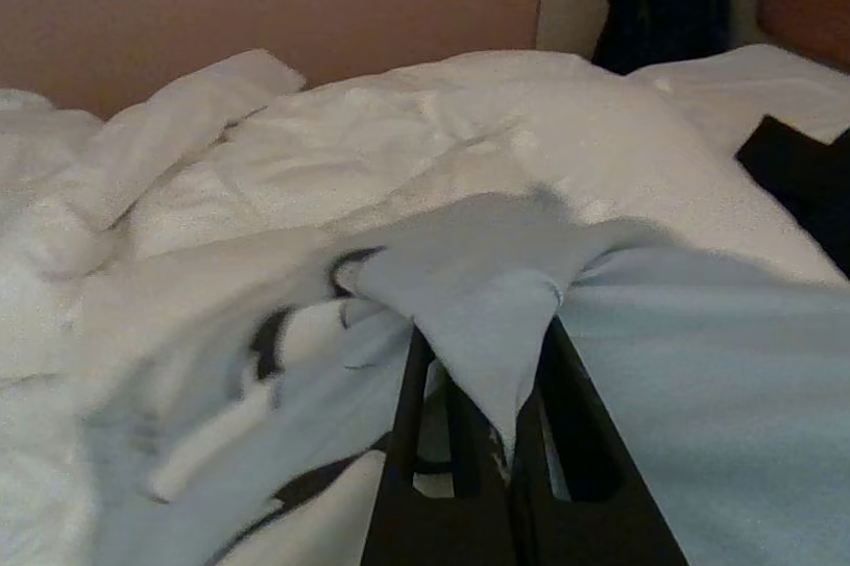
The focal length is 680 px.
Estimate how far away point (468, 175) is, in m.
1.04
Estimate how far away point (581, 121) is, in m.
1.08
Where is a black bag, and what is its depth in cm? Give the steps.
Position in the image: (665, 26)
Endpoints: (609, 10), (729, 10)
Apparent size = 729 - 609 = 120 px
True size ≈ 30.4 cm
Distance from the camera = focal length · true size / apparent size = 680 · 30.4 / 120 = 172.3 cm
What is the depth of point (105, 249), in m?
1.03
